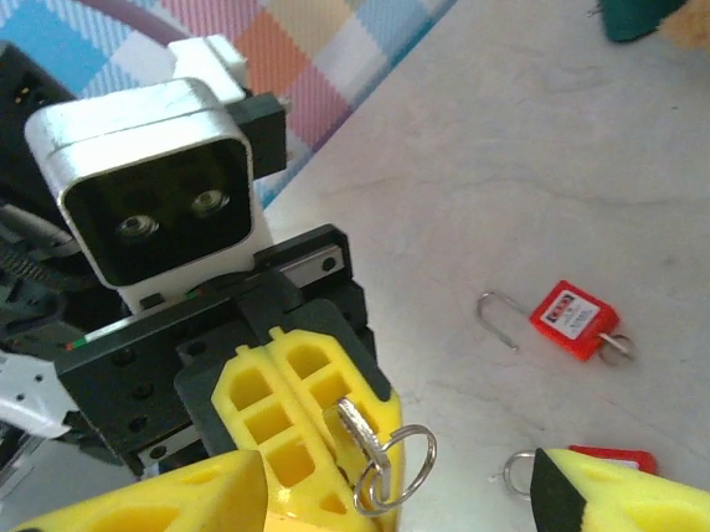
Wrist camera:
How should I move, left or right, to get my gripper in line with the red padlock at (x=574, y=320)? Reply in plain English.
Answer: To grasp the red padlock at (x=574, y=320), the jaws have to slide right.
How far must the jaws travel forward to reach the level of the red padlock at (x=574, y=320)? (in inches) Reply in plain English.
Answer: Ignoring sideways offset, the red padlock at (x=574, y=320) is ahead of the fingertips along the tool axis by 8.5 inches.
